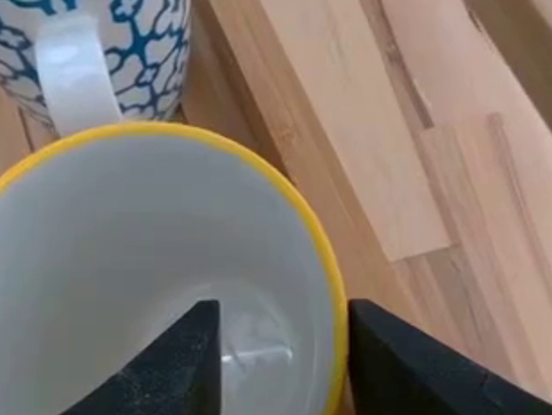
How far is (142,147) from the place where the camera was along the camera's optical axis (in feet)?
0.372

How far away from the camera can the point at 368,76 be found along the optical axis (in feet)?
0.850

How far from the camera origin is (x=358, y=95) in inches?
10.03

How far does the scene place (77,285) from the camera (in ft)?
0.415

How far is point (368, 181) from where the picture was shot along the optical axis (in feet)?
0.786

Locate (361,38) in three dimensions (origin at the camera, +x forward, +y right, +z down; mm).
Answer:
(266, 38, -76)

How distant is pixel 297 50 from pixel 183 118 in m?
0.061

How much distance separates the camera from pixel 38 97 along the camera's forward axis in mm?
181

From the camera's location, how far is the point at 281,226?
0.111 m

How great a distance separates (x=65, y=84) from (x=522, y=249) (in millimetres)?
178

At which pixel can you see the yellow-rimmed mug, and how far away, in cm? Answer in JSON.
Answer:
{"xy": [115, 308], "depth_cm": 13.4}

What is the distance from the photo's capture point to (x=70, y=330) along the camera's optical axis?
0.418ft

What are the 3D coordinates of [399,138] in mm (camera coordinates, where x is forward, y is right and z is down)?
(248, 51, -29)

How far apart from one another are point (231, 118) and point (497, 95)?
0.376 feet

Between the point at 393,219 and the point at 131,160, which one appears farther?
the point at 393,219

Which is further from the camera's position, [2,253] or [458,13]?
[458,13]

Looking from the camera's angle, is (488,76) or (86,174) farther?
(488,76)

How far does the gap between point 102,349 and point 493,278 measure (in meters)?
0.155
